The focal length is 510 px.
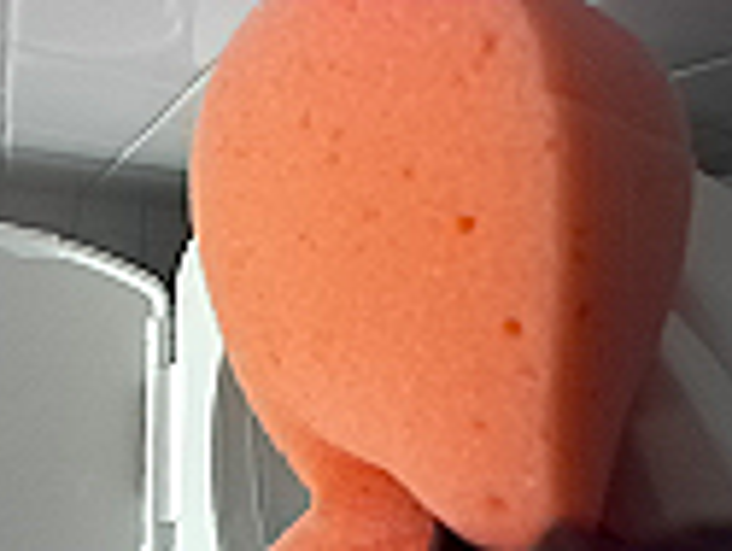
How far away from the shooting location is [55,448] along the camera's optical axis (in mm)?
435

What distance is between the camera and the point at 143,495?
0.45m

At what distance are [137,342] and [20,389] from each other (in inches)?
3.64

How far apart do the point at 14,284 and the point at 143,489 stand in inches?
7.94

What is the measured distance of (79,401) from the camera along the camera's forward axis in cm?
44.5

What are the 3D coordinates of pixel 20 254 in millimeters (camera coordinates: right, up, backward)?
(-284, 17, -442)

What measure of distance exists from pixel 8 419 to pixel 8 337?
0.07 metres

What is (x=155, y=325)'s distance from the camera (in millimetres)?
453

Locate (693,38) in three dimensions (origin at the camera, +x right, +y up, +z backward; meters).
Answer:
(0.133, 0.097, -0.198)

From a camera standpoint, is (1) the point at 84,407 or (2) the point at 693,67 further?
(1) the point at 84,407

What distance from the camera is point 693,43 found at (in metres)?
0.20

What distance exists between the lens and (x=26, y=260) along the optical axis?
0.44 metres

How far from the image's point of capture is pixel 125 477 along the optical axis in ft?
1.47

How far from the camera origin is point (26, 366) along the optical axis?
0.44 meters

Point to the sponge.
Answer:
(436, 266)

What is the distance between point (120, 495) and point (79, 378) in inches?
4.15
